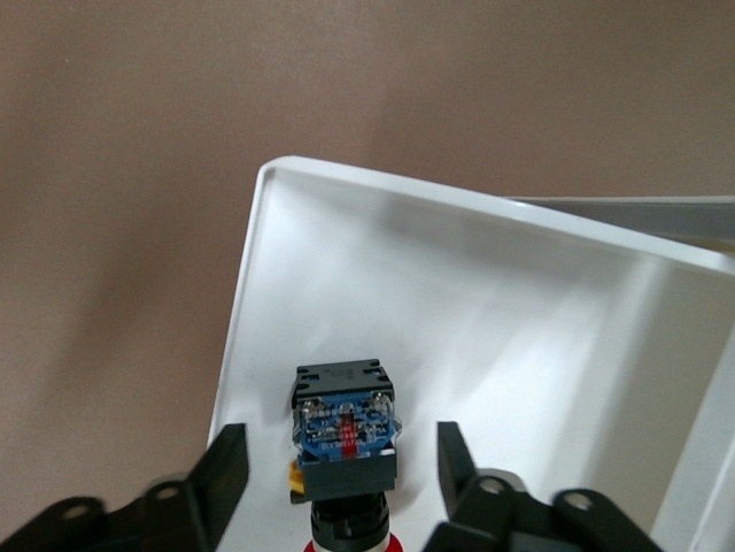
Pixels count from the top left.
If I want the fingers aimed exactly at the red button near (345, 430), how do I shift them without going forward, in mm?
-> Right: 3 mm; up: 13 mm.
